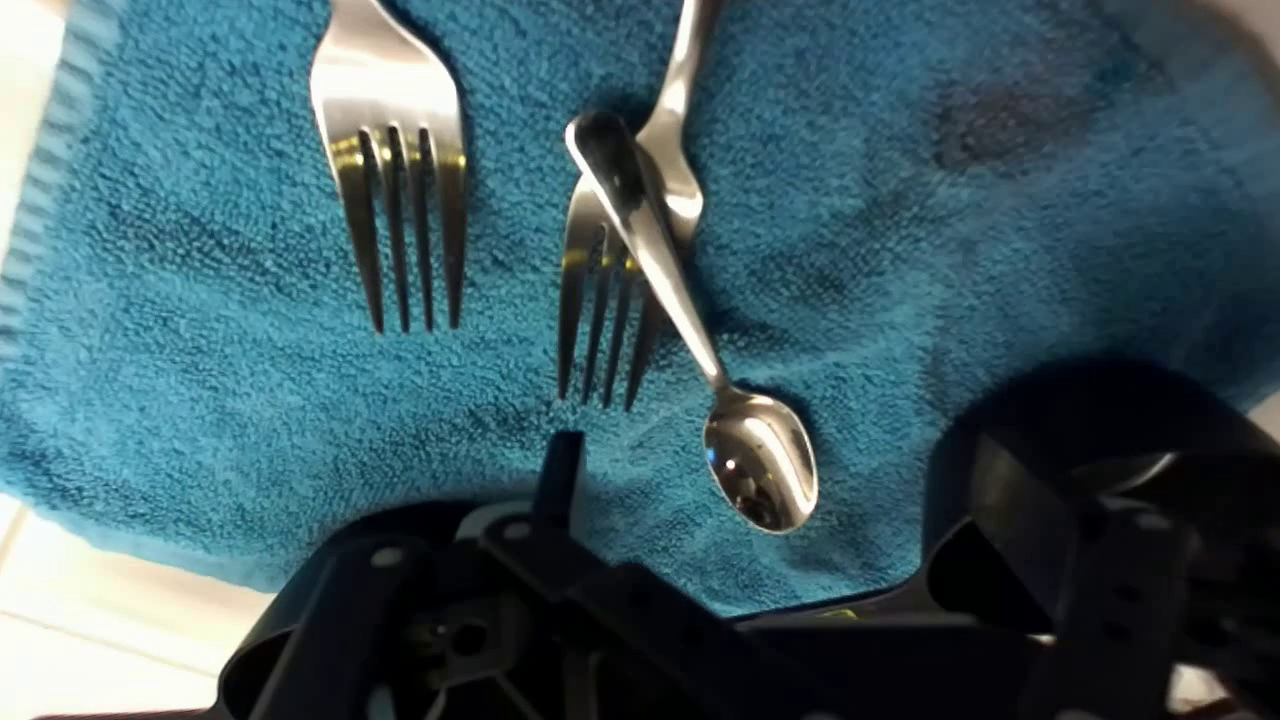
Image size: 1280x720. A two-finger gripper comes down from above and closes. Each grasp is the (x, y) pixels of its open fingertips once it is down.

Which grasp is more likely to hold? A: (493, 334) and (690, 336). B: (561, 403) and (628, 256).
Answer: A

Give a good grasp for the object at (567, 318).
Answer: [[515, 330], [668, 335]]

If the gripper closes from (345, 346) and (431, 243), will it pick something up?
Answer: Yes

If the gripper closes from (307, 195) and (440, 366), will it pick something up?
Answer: Yes

